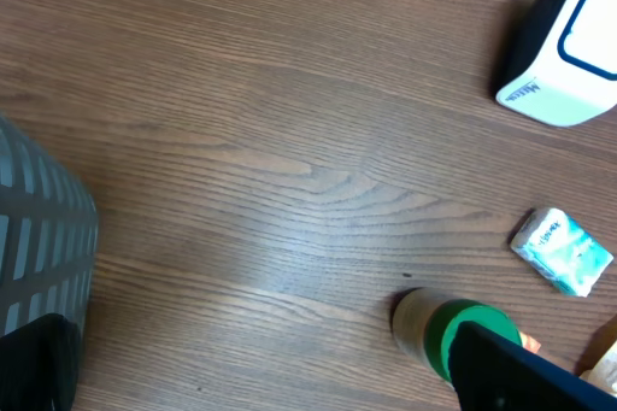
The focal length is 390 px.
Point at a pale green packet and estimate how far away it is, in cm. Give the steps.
Location: (553, 242)
Edge pixels: (542, 274), (581, 229)
Size in pixels = sqrt((581 - 542)^2 + (274 - 229)^2) = 60 px
Physical size ≈ 5.5 cm
Distance = focal length * physical size / size in pixels = 390 * 5.5 / 60 = 35.8 cm
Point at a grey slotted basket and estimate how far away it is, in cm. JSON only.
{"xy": [25, 246], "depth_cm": 17.5}
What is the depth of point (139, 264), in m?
0.35
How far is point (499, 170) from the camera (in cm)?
39.2
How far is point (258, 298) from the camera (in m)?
0.36
